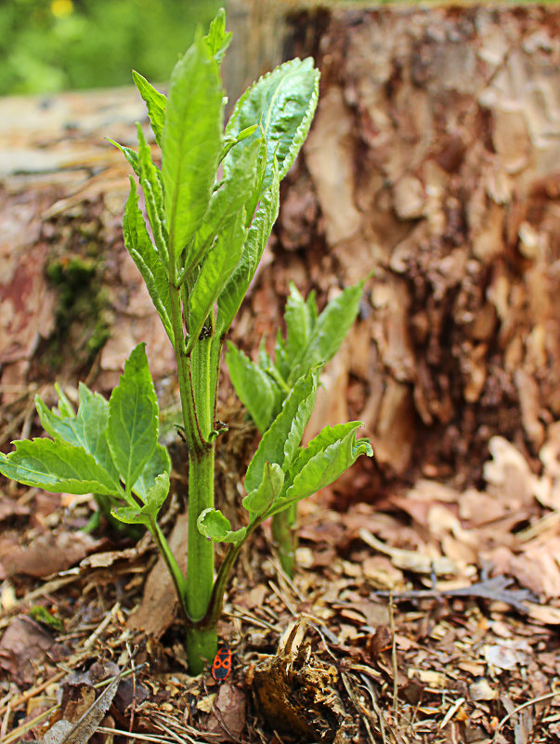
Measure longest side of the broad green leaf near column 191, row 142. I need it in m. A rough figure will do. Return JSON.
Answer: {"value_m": 0.06}
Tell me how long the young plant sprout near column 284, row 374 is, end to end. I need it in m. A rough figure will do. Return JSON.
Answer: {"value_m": 0.12}
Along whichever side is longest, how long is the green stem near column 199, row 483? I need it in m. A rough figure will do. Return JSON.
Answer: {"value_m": 0.15}
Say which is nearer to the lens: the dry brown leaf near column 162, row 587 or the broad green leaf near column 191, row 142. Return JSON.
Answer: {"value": "broad green leaf"}
